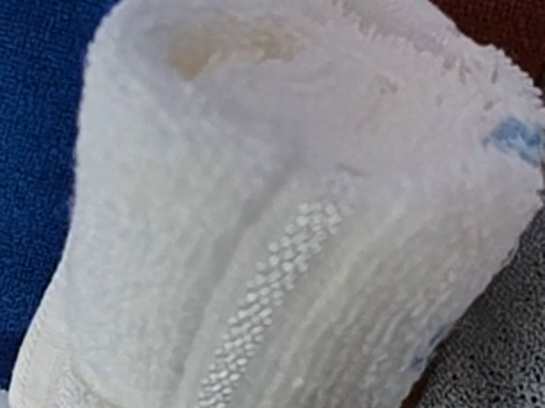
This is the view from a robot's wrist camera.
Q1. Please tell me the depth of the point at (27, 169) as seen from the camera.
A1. Roughly 12.5 centimeters.

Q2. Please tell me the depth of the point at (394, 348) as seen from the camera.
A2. Roughly 6.9 centimeters.

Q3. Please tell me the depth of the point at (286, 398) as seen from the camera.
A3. Roughly 6.7 centimeters.

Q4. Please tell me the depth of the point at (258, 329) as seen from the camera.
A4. Roughly 6.5 centimeters.

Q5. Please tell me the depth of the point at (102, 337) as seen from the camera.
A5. Roughly 7.4 centimeters.

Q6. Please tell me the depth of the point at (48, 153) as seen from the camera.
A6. Roughly 12.4 centimeters.

